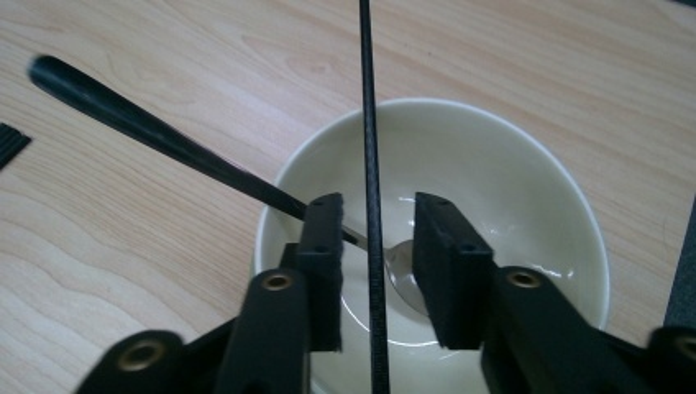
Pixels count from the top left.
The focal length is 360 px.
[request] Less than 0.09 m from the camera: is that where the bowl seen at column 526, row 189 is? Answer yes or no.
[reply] No
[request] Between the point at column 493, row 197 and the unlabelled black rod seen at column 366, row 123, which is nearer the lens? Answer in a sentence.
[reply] From the camera's viewpoint, the closer of the unlabelled black rod seen at column 366, row 123 and the point at column 493, row 197 is the unlabelled black rod seen at column 366, row 123.
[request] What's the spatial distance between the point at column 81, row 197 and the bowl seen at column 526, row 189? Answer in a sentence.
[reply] The 3D distance between the point at column 81, row 197 and the bowl seen at column 526, row 189 comes to 237 mm.
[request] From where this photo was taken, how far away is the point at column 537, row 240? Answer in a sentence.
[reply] The range from the camera to the point at column 537, row 240 is 148 mm.
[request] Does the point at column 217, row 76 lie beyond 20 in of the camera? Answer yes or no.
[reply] No
